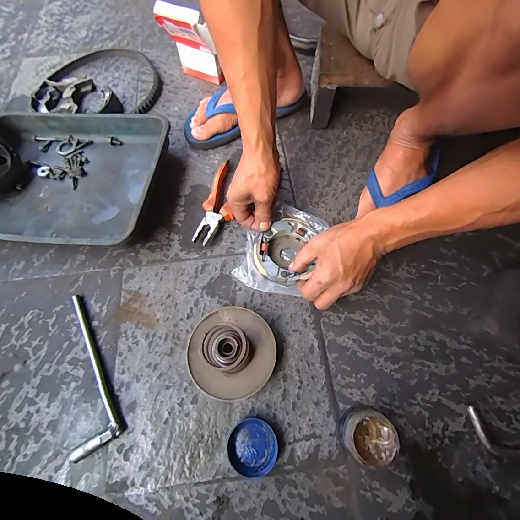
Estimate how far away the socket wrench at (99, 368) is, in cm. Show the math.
Edges: (80, 295), (77, 463)
Actual span parallel to the image plane ≈ 23.4 cm
Span in pixels = √((80 - 77)² + (463 - 295)²) = 168 px
Focal length ≈ 270 px
Distance = focal length · actual span / span in pixels = 270 · 23.4 / 168 = 37.6 cm
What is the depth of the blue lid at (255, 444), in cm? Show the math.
Edges: (252, 417), (252, 478)
Actual span parallel to the image plane ≈ 7.6 cm
Span in pixels = 478 - 417 = 61 px
Distance = focal length · actual span / span in pixels = 270 · 7.6 / 61 = 33.6 cm
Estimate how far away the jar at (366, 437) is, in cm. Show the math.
Edges: (370, 407), (370, 467)
Actual span parallel to the image plane ≈ 7.3 cm
Span in pixels = 467 - 407 = 60 px
Distance = focal length · actual span / span in pixels = 270 · 7.3 / 60 = 32.9 cm
